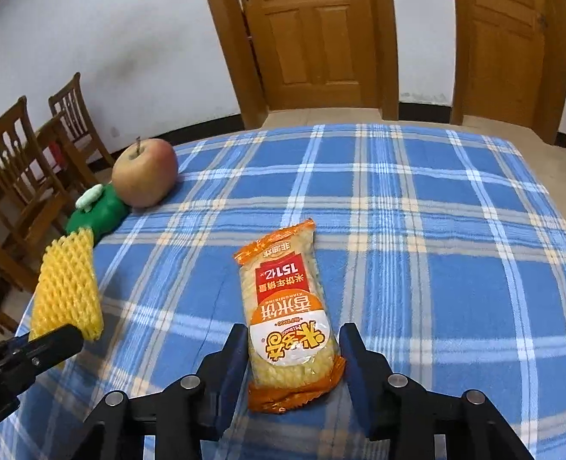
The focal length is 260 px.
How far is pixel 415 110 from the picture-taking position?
1371mm

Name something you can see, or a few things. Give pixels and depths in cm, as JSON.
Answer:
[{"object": "orange rice cracker packet", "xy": [288, 317], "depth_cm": 11.0}]

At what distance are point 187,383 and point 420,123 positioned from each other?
1.733m

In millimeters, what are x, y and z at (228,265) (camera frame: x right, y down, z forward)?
(-35, 22, 168)

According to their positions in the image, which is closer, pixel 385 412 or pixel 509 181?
pixel 385 412

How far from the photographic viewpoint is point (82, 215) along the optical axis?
22.8 cm

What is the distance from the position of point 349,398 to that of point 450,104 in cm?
177.0

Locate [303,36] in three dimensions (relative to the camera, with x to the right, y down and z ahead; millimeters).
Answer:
(107, -1255, 1370)

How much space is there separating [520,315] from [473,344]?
4.0 cm

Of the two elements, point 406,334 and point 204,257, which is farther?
point 204,257

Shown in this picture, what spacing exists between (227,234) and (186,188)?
9.5cm

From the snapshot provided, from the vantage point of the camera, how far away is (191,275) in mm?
169

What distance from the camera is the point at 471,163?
0.196 metres

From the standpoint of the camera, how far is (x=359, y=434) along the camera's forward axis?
3.36 inches

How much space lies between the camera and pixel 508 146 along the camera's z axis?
213 millimetres

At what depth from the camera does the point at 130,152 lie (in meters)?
0.222

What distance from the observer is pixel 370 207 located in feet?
0.586

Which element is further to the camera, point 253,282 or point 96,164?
point 96,164
